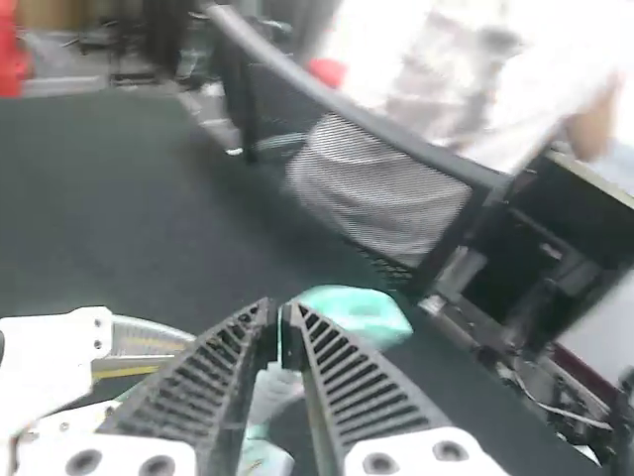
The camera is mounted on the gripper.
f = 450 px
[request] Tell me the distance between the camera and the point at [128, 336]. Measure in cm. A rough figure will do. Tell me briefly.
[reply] It's roughly 21 cm from the lens.
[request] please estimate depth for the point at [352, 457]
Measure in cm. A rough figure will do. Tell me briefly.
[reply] Estimated at 8 cm.
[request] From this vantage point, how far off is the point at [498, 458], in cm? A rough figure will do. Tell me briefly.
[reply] It's about 42 cm away.
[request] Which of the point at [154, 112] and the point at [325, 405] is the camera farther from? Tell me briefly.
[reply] That's the point at [154, 112].
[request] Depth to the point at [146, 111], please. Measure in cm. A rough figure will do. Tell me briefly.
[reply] It's about 60 cm away.
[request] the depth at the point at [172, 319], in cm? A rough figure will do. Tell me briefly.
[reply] The point at [172, 319] sits about 40 cm away.
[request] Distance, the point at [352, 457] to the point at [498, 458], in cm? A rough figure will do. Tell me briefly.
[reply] That's roughly 41 cm.
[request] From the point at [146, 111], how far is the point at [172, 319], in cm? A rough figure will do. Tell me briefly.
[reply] Roughly 33 cm.
